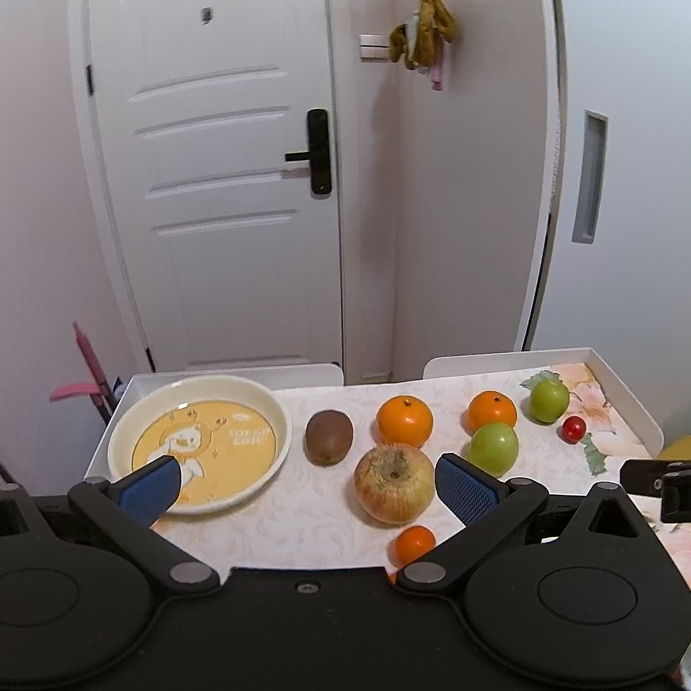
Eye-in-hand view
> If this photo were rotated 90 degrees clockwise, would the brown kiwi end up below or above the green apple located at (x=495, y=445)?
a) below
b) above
b
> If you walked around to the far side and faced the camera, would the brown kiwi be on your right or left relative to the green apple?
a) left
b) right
b
